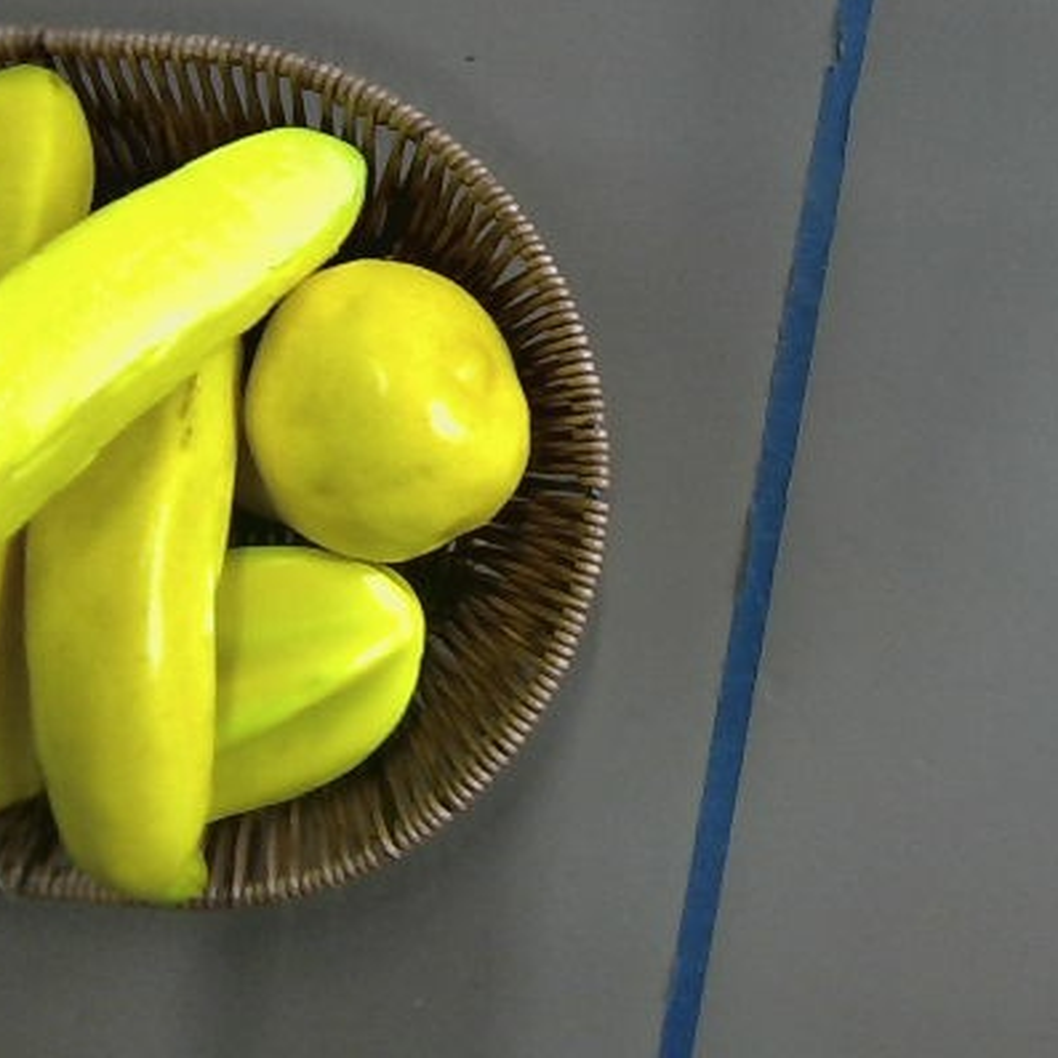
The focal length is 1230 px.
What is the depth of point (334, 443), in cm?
28.3
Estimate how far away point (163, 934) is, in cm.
37.9
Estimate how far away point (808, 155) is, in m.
0.373
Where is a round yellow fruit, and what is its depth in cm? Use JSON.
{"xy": [387, 425], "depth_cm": 28.3}
